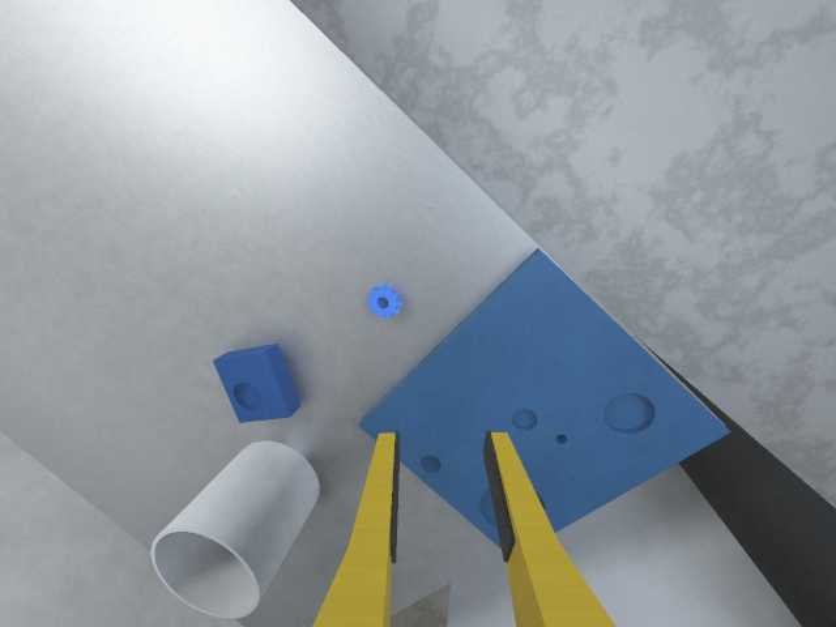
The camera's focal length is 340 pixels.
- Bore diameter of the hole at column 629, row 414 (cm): 3.2 centimetres
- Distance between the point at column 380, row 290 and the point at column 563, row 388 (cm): 14.6 centimetres
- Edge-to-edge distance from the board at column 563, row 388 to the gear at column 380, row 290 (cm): 3.9 centimetres
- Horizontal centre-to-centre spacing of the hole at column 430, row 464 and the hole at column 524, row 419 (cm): 8.6 centimetres
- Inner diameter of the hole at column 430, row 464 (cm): 1.7 centimetres
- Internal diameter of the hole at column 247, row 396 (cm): 2.6 centimetres
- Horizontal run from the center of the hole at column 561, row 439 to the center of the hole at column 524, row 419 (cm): 3.0 centimetres
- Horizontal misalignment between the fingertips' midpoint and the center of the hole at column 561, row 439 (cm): 11.2 centimetres
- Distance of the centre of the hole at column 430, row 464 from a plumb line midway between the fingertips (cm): 12.4 centimetres
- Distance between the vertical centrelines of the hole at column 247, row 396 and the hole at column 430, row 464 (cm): 16.4 centimetres
